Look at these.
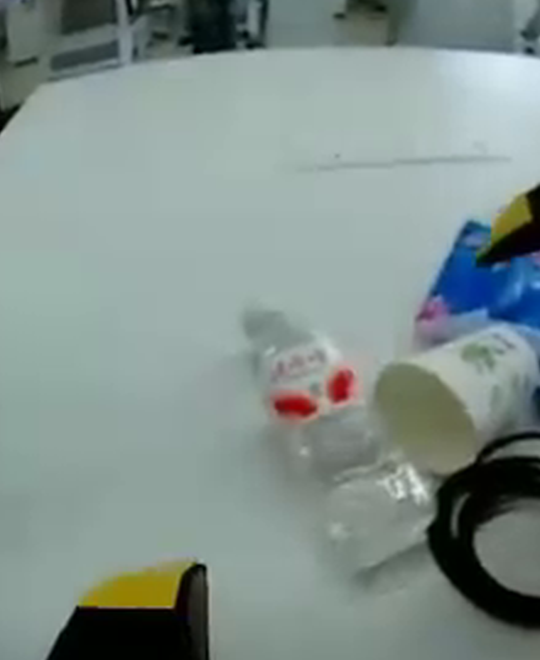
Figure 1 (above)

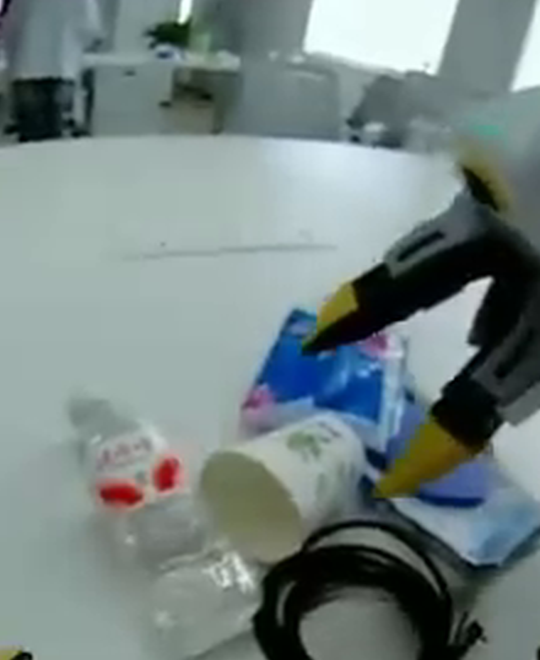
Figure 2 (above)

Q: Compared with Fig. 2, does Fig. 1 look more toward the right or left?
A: Left
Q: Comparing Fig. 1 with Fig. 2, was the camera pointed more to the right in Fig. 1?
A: No
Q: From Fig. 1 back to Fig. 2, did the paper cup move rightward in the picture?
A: No
